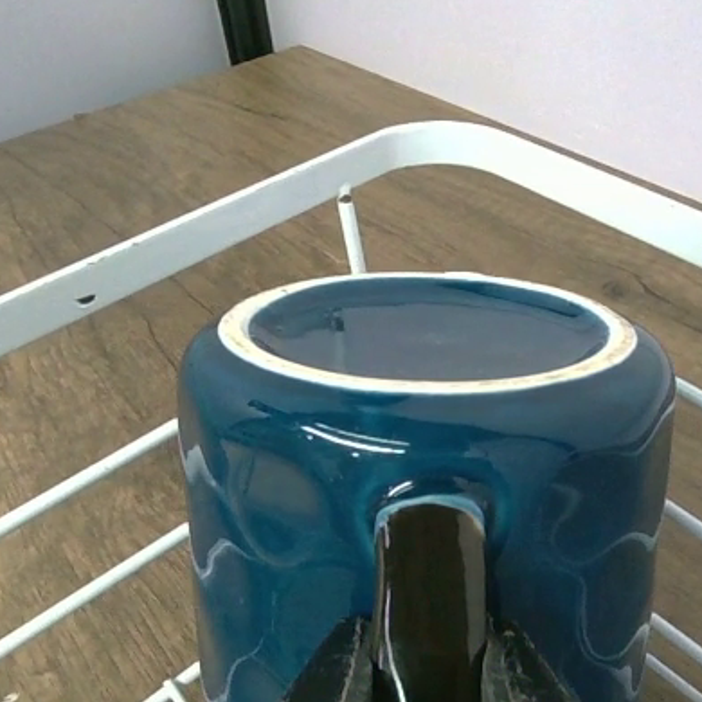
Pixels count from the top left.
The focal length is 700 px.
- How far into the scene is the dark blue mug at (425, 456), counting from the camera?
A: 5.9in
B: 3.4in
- B
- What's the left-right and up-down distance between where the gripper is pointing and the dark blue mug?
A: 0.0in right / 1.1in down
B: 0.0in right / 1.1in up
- B
